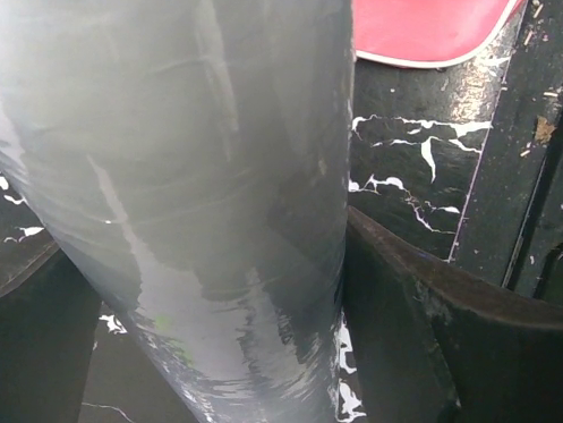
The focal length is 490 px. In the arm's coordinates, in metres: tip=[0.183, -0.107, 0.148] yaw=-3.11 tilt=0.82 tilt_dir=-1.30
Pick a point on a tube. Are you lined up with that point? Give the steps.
Tube: at (116, 14)
Going straight down, the gripper lands at: (221, 213)
Offset right in the picture ≈ 0.013 m, ignoring height (the point only appears left of the landing spot because of the viewpoint)
Offset up in the picture ≈ 0.042 m
Picture right, in the arm's axes = (cos(yaw), sin(yaw)) = (cos(-3.11), sin(-3.11)) = (-1.000, -0.032)
Picture up, in the arm's axes = (-sin(yaw), cos(yaw)) = (0.032, -1.000)
Move = offset right × picture right + offset up × picture up = 0.013 × (-1.000, -0.032) + 0.042 × (0.032, -1.000) = (-0.012, -0.042) m
Goal = tip + move = (0.183, -0.107) + (-0.012, -0.042) = (0.171, -0.149) m
Distance to move = √((-0.012)² + (-0.042)²) = 0.044 m
Lined up (within 0.02 m)? 0.044 ≥ 0.02, so no
